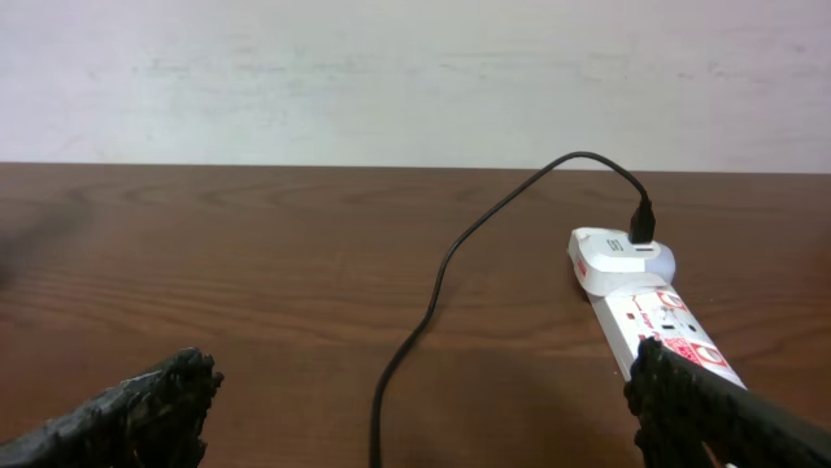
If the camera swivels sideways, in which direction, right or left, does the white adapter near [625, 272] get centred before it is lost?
right

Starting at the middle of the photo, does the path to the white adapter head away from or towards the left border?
away from

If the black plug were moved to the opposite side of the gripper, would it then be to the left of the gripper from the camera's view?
yes

